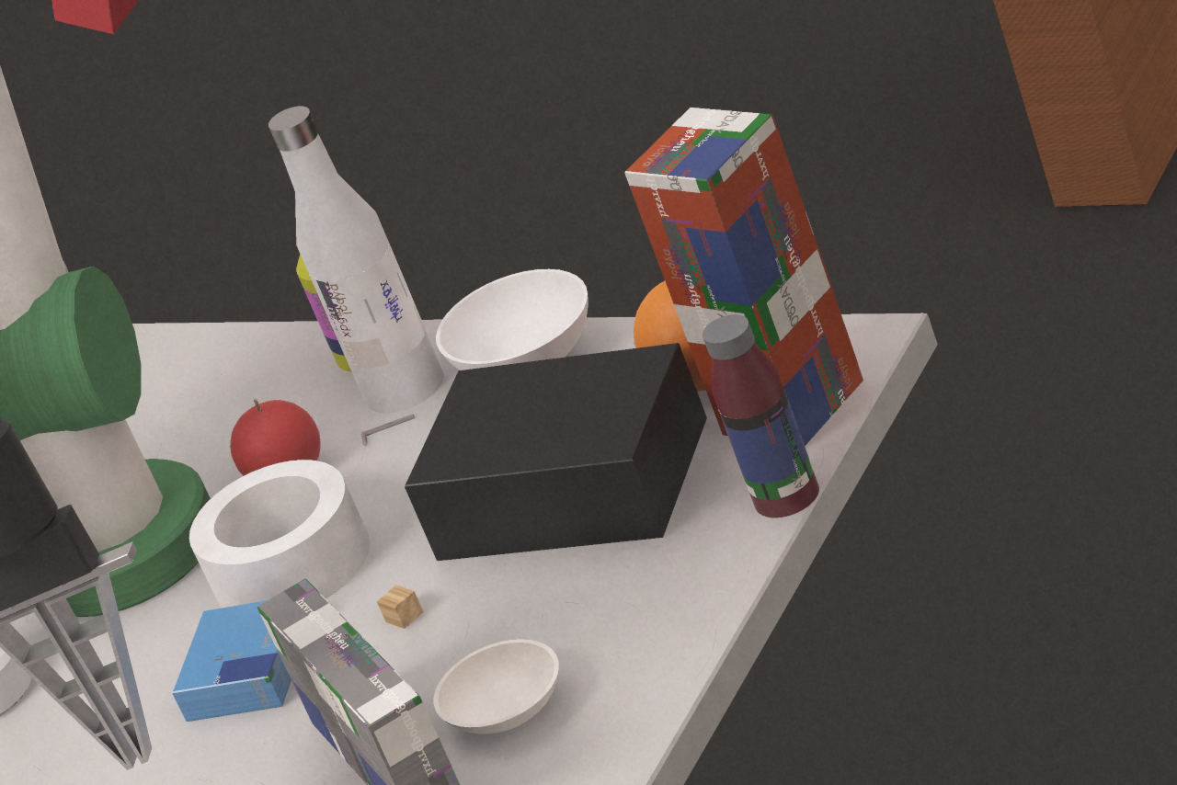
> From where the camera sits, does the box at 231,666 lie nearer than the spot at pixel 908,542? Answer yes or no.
yes
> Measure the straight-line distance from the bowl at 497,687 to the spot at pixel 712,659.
0.5 ft
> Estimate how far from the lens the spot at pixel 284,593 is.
Depth: 7.1 ft.
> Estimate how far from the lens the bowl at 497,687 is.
The bowl at 497,687 sits about 7.2 ft away.
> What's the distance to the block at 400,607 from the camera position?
Around 7.4 ft.
